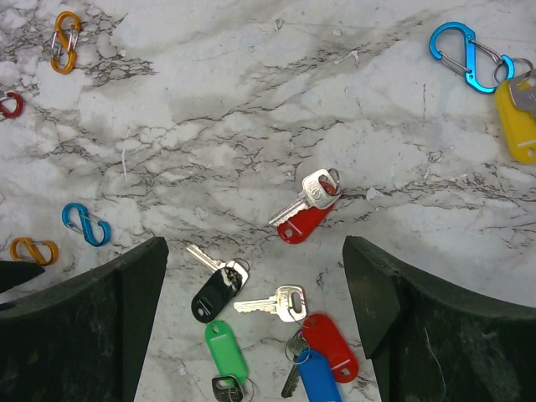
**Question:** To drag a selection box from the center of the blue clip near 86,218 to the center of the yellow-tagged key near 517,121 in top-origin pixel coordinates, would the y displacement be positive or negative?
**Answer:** negative

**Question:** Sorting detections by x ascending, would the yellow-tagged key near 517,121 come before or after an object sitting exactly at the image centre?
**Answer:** after

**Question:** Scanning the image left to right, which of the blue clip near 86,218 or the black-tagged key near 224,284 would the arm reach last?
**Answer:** the black-tagged key

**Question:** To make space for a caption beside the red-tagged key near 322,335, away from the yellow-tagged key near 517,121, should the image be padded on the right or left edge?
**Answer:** left

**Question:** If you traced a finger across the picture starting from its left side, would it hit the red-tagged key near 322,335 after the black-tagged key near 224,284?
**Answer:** yes

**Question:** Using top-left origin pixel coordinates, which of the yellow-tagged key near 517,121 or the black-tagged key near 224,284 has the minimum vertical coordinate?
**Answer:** the yellow-tagged key

